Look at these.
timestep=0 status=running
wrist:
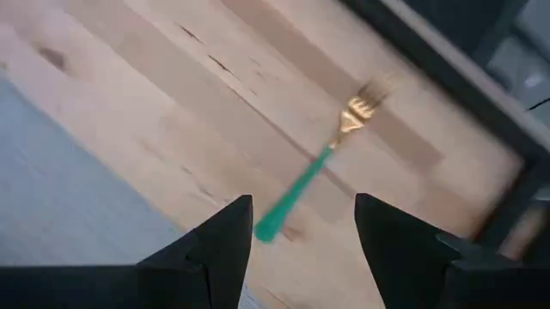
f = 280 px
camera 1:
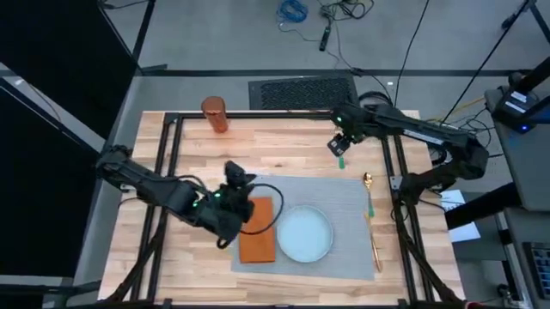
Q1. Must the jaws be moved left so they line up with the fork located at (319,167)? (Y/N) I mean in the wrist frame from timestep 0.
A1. N

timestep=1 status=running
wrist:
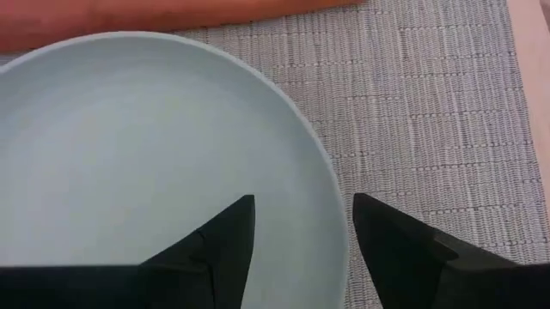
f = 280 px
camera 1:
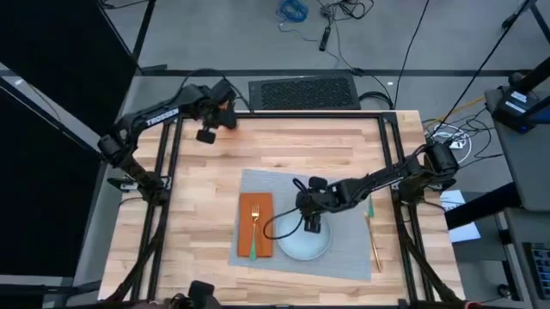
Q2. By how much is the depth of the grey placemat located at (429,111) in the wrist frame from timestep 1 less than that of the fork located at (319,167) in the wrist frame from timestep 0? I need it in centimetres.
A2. 10.6

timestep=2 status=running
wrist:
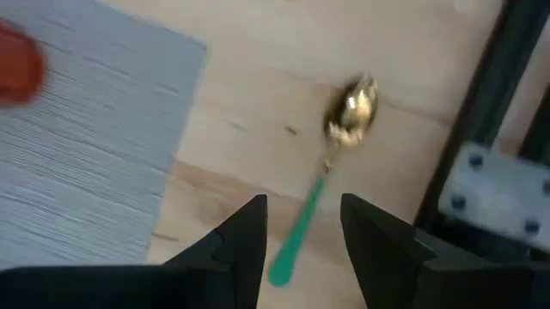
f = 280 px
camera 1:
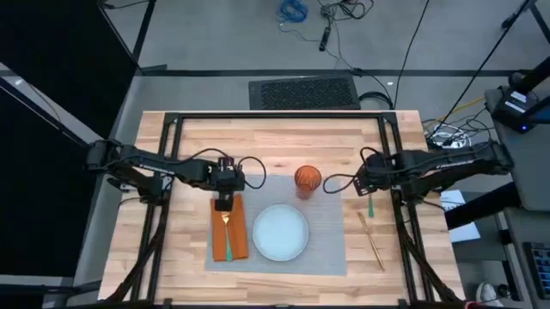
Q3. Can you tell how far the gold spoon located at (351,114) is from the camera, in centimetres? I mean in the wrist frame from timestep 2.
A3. 20.4

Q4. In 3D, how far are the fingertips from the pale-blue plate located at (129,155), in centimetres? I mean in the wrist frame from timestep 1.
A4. 9.8

